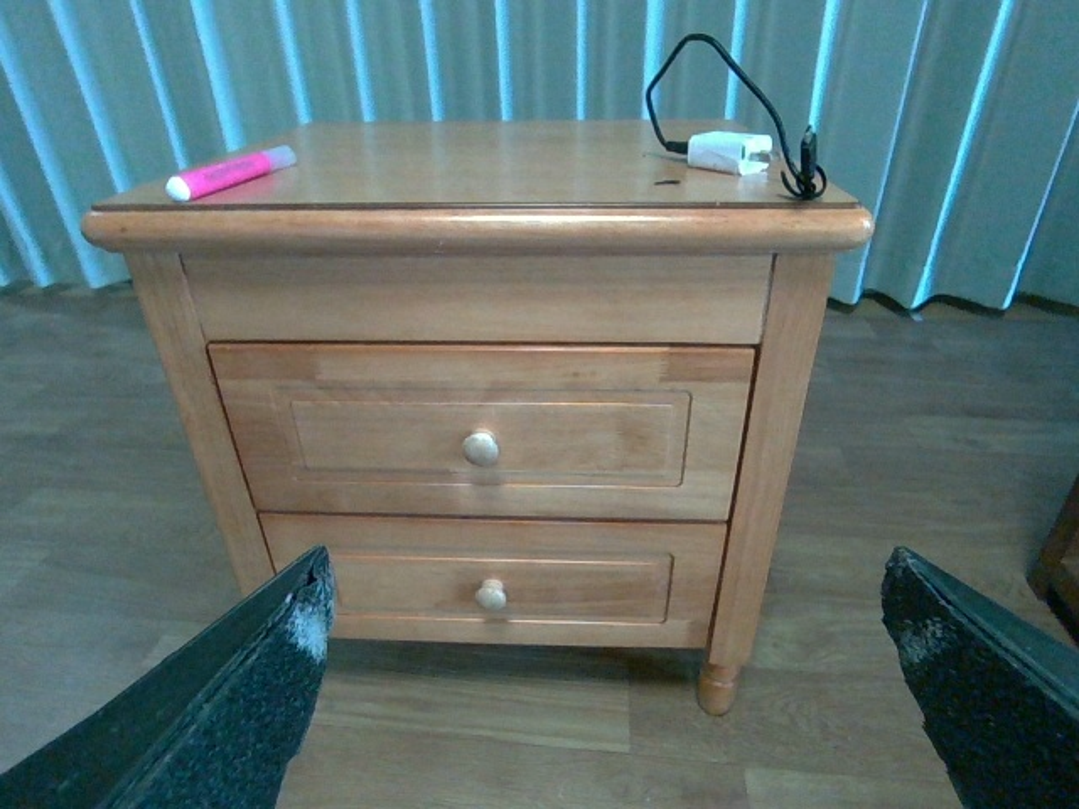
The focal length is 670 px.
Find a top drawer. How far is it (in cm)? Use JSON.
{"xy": [413, 299], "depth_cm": 42.8}
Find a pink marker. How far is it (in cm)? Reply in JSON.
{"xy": [193, 184], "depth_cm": 41.5}
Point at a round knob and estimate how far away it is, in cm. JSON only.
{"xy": [481, 447], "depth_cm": 46.4}
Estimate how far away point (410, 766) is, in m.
0.61
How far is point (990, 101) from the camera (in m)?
1.25
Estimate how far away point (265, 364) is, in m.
0.46
